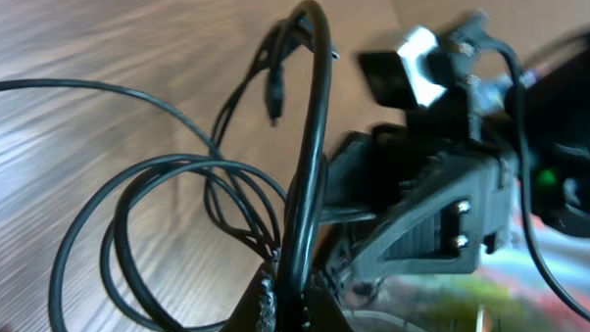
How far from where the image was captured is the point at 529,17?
69.4cm

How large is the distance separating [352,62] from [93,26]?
43.9 centimetres

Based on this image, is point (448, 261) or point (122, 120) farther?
point (122, 120)

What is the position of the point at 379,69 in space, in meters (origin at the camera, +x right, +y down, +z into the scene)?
(0.050, -0.058, 0.189)

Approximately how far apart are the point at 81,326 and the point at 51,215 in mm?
87

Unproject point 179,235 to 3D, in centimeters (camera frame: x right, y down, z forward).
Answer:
(-11.0, 6.7, 30.4)

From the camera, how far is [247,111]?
1.260 feet

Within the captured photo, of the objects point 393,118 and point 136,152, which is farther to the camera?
point 393,118

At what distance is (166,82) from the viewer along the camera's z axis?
306 millimetres

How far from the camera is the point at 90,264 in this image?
24.4 centimetres

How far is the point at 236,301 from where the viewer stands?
1.144ft

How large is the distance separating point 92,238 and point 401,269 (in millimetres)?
229

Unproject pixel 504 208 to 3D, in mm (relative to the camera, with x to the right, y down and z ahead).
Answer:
(115, 23, 173)

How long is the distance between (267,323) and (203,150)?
28.5 centimetres

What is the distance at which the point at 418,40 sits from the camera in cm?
16.8

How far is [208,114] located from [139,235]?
0.139 m

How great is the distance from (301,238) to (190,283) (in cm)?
26.3

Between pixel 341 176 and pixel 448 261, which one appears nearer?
pixel 448 261

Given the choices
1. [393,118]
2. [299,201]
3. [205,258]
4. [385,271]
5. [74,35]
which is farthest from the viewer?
[393,118]

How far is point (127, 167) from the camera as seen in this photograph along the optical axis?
27.2 cm

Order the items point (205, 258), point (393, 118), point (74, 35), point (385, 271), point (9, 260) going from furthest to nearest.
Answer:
1. point (393, 118)
2. point (205, 258)
3. point (74, 35)
4. point (9, 260)
5. point (385, 271)

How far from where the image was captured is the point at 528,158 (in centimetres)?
20.4

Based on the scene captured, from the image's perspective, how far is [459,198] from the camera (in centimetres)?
15.5
